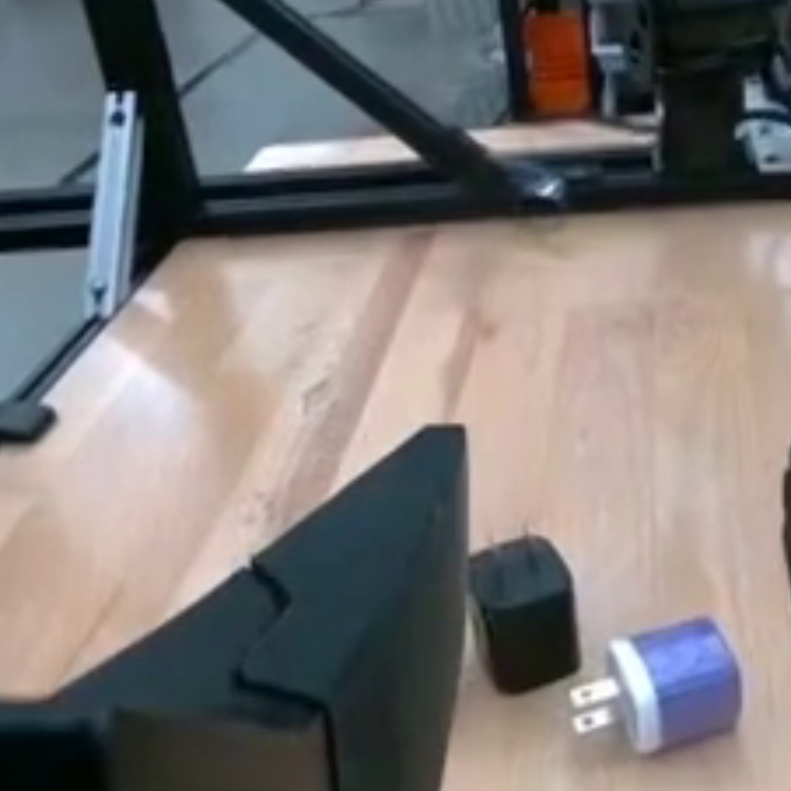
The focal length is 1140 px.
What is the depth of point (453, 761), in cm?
35.6
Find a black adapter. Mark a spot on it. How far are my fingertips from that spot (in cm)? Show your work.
Where the fingertips would meet: at (617, 477), depth ≈ 10.9 cm
Black adapter: at (519, 572), depth ≈ 37.5 cm
Ahead = object depth − fingertip depth = 37.5 − 10.9 = 26.6 cm
Right of the fingertips ≈ -0.6 cm
Down from the fingertips ≈ 7.6 cm
Total distance = √(ahead² + right² + down²) = √(26.6² + (-0.6)² + 7.6²) = 27.7 cm
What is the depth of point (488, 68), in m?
3.069
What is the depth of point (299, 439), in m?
0.534
